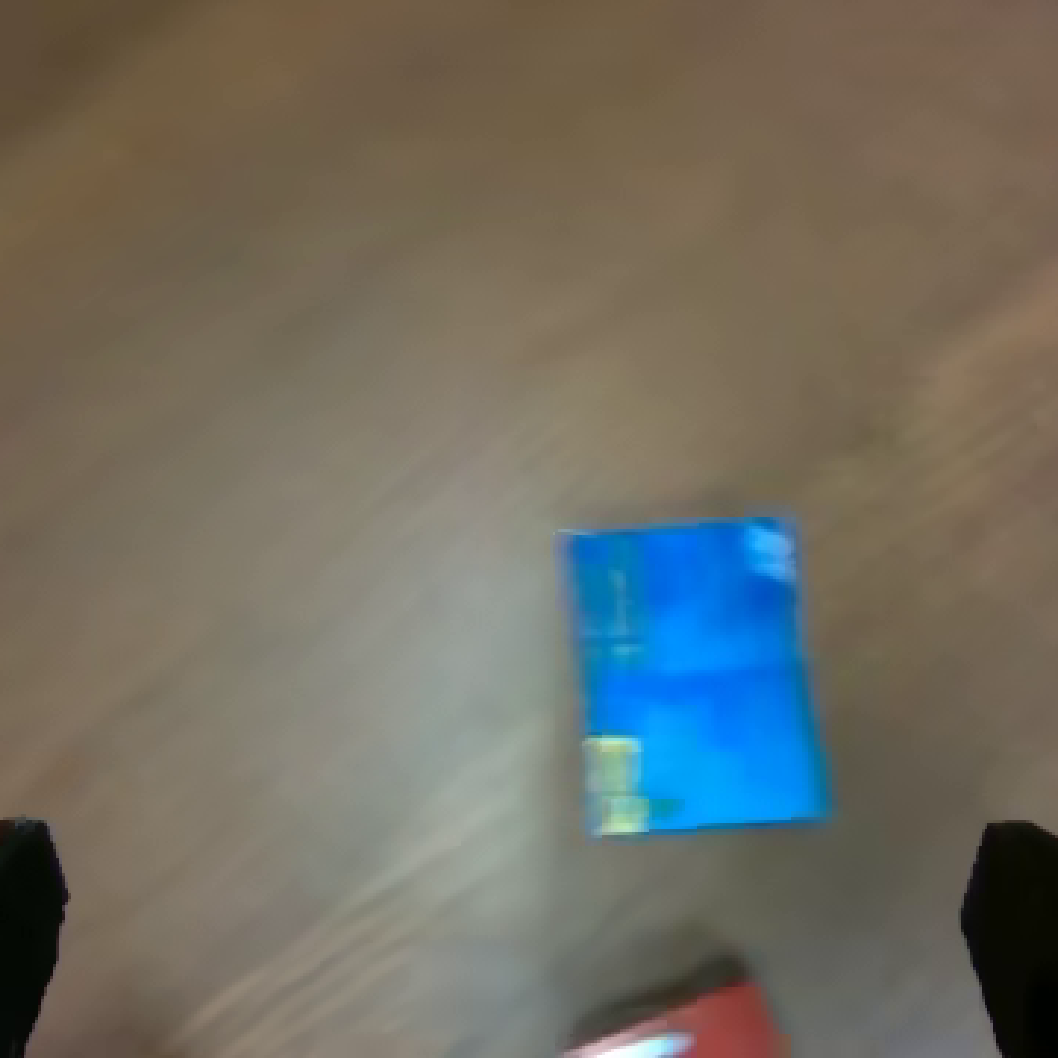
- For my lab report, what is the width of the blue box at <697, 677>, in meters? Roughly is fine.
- 0.08 meters
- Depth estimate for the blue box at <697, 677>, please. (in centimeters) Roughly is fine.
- 35 centimeters
